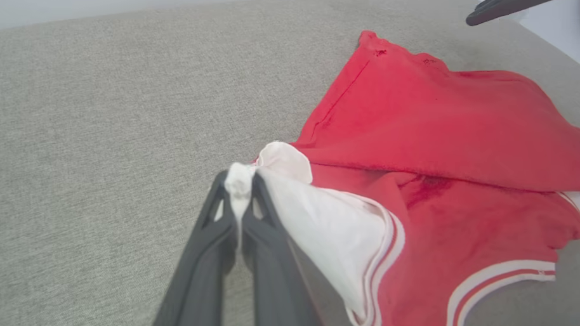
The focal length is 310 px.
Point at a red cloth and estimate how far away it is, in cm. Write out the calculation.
Position in the image: (448, 143)
Opposite edges: (310, 116), (552, 278)
Size in pixels = √((552 − 310)² + (278 − 116)²) = 291 px
Real size ≈ 23.4 cm
Depth = focal length × real size / size in pixels = 310 × 23.4 / 291 = 24.9 cm
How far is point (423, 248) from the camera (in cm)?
22.7
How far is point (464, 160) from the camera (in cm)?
25.2
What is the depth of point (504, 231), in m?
0.245
